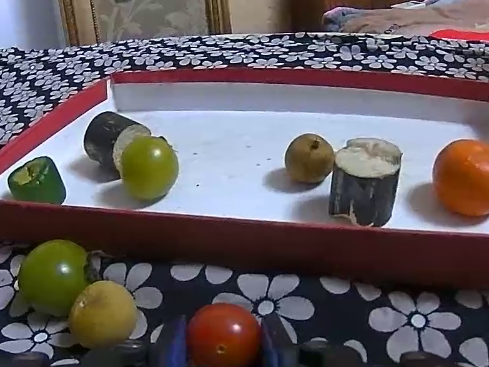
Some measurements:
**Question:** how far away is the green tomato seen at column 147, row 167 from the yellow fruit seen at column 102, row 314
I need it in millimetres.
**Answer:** About 100 mm.

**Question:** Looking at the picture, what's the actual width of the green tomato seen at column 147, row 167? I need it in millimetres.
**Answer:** About 33 mm.

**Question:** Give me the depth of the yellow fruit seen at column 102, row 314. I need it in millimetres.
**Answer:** About 172 mm.

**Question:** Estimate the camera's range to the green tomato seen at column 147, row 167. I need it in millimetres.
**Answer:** About 249 mm.

